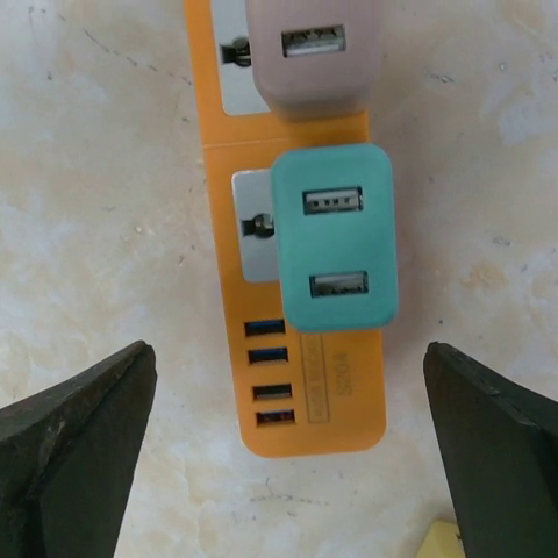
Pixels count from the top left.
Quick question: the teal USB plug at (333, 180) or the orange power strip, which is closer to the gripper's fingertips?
orange power strip
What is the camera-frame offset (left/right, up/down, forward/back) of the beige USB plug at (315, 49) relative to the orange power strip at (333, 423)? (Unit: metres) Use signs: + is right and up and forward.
-0.007, 0.092, -0.067
